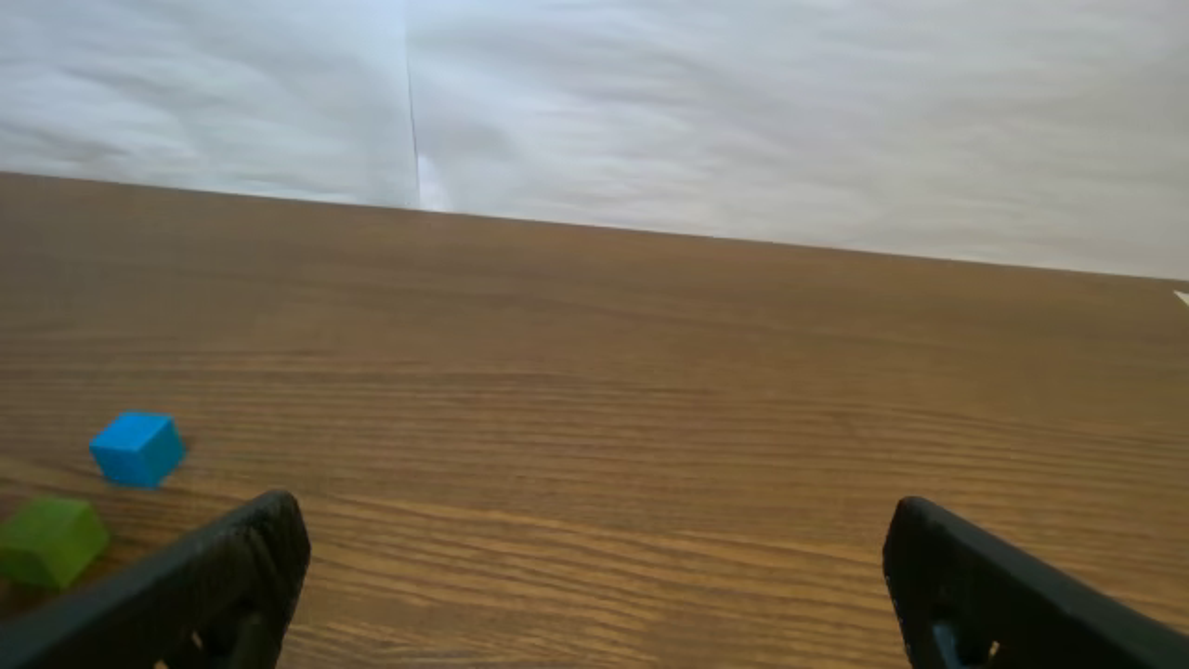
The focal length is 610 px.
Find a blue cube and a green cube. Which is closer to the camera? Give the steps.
Blue cube: pixel (136, 448), depth: about 29.9 cm
Green cube: pixel (51, 539), depth: about 25.4 cm
Comparison: 25.4 < 29.9
Closer: green cube
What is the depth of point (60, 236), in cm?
53.7
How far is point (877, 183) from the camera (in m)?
0.581
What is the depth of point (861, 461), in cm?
36.3
